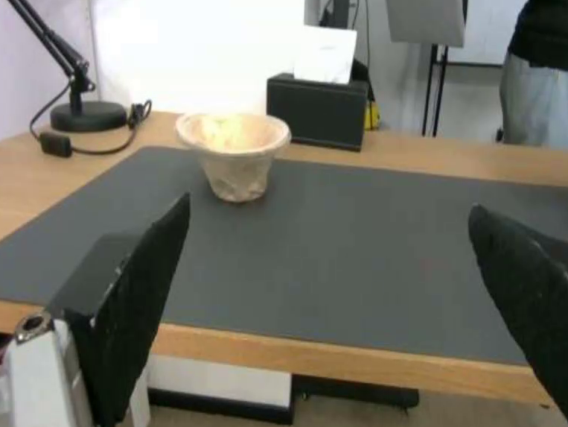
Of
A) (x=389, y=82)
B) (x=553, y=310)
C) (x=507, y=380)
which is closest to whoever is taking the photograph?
(x=553, y=310)

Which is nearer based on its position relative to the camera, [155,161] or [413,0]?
[155,161]

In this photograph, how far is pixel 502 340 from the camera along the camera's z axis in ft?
0.98

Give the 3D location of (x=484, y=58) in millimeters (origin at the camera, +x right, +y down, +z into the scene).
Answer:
(1490, -861, 2619)

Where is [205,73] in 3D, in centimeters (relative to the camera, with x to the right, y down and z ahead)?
(-19.2, -26.0, 91.0)

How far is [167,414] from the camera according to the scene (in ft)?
4.07

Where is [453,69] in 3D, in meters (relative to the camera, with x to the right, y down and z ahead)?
(1.365, -0.867, 2.856)

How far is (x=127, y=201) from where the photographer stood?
0.48 meters

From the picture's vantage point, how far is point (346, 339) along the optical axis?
0.982 feet

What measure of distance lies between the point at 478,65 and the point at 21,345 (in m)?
3.08

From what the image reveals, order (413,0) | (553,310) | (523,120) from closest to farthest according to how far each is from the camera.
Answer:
(553,310) → (523,120) → (413,0)

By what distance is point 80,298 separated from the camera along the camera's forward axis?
8.5 centimetres

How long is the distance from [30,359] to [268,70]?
0.86 meters

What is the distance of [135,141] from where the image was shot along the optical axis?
2.290 feet

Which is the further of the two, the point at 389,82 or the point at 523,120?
the point at 389,82

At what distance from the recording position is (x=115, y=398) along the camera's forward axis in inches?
3.55

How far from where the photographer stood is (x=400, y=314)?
0.33m

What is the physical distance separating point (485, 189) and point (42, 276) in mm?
601

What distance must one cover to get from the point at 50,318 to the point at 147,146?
633 mm

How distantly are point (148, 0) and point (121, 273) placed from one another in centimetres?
93.1

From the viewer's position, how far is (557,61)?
3.743 feet

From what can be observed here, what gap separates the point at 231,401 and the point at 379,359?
1050mm
